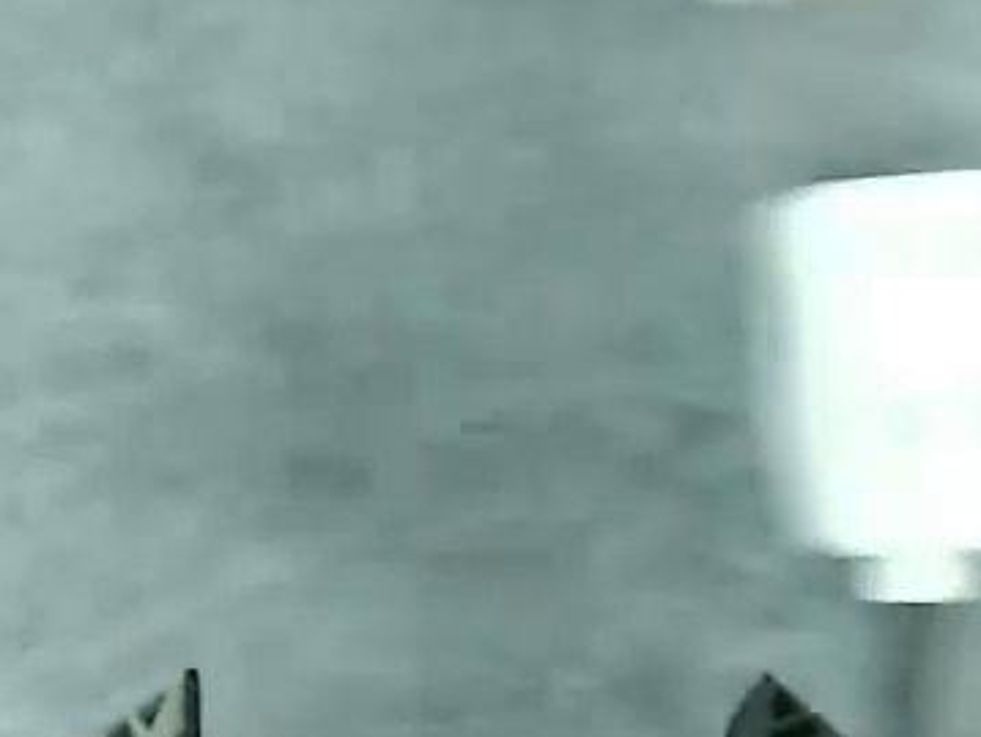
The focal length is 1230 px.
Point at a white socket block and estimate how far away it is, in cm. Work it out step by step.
Pixel: (916, 308)
Edge pixels: (910, 176), (932, 600)
Size in the image = sqrt((932 - 910)^2 + (600 - 176)^2) = 425 px
Actual size: about 5.7 cm
Distance from the camera = focal length * actual size / size in the image = 1230 * 5.7 / 425 = 16.5 cm
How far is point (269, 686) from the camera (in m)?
0.18
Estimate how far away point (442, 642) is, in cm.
17.9
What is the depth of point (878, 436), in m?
0.16
